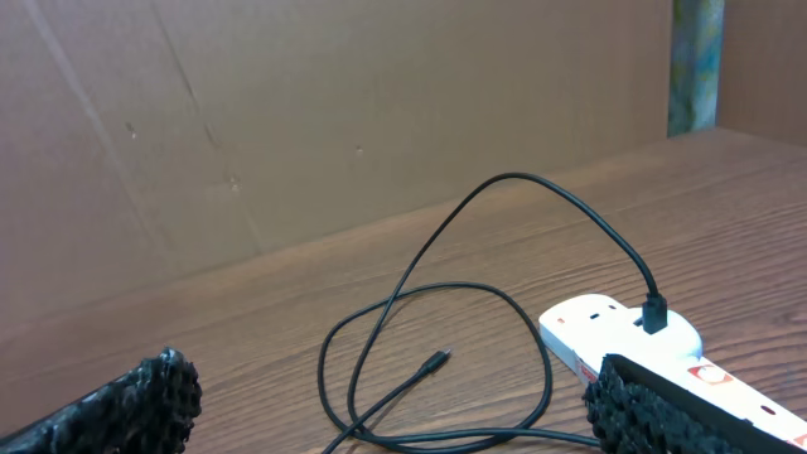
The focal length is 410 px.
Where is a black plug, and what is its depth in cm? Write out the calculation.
Position in the image: (653, 308)
Endpoints: (654, 295), (654, 333)
Apparent size = 333 − 295 = 38 px
Physical size ≈ 2.5 cm
Depth = focal length × physical size / apparent size = 410 × 2.5 / 38 = 27.0 cm
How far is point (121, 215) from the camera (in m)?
0.59
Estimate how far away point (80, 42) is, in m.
0.51
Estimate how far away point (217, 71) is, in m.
0.54
